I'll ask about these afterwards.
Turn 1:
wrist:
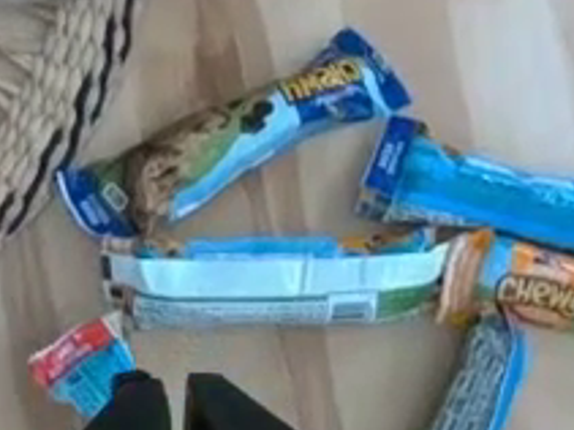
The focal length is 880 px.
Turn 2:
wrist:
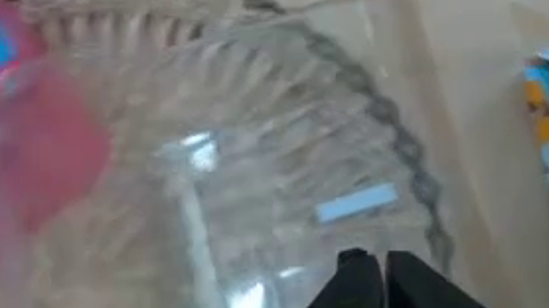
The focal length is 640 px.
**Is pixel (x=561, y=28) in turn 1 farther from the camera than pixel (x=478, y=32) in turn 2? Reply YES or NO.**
YES.

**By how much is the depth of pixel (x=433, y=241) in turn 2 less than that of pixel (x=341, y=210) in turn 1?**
5.6cm.

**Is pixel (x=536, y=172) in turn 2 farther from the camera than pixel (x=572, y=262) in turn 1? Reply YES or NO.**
NO.

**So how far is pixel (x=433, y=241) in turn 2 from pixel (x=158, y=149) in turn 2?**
14.8cm.

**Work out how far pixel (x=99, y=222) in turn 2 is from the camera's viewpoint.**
34.1cm.

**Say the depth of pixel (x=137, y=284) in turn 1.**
31.2cm.

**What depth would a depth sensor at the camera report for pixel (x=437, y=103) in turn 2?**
31.9cm.

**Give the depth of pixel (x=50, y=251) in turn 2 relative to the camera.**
34.3cm.

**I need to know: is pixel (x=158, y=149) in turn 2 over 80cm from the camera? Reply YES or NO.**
NO.

